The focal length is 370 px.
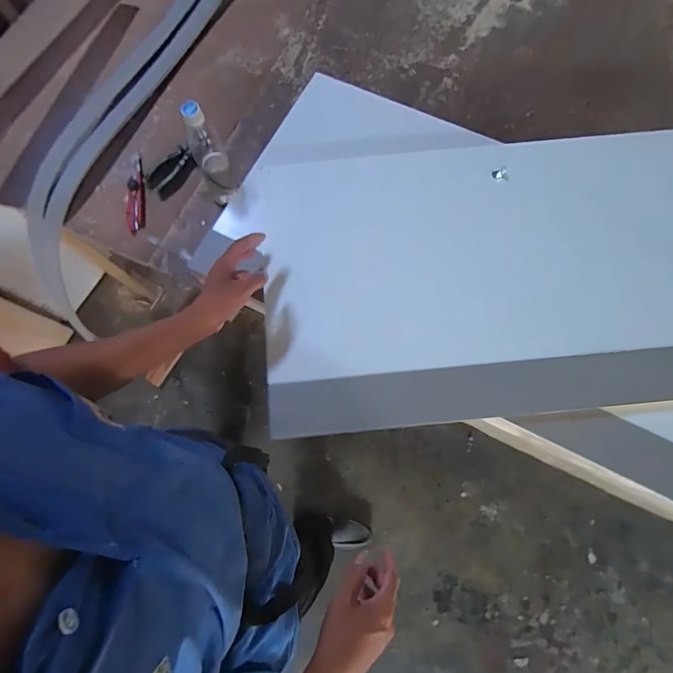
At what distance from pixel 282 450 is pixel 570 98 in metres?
1.268

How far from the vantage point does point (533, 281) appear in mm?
673

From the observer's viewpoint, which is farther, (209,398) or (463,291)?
(209,398)

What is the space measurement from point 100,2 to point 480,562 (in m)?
1.901

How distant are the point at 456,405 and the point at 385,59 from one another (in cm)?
77.2

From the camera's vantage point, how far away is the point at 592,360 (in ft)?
1.800

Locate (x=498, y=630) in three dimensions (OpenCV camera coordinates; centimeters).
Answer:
(51.8, 94.3, 116.0)

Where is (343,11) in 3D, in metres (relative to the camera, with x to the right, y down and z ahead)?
(0.017, -0.737, 0.875)

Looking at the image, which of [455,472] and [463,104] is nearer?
[463,104]

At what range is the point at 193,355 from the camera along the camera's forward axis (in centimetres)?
144.6

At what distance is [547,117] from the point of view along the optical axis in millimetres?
781

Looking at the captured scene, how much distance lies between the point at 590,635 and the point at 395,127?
62.42 inches

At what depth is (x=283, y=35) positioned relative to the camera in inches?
33.76

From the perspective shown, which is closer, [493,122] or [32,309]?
[493,122]

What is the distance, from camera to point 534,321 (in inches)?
26.82

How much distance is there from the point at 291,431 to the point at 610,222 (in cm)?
60.1

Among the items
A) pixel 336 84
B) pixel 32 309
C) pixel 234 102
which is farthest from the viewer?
pixel 32 309

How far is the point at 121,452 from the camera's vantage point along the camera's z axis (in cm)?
29.2

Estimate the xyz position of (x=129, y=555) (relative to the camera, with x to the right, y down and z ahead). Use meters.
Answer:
(-0.131, 0.138, 0.230)

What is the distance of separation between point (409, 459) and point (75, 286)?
1.410 m

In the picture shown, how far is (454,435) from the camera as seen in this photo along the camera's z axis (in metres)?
1.267

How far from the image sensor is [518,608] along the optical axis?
1.178 m

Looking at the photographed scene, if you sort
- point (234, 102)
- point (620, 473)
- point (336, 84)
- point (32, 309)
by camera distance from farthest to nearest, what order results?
1. point (32, 309)
2. point (234, 102)
3. point (336, 84)
4. point (620, 473)
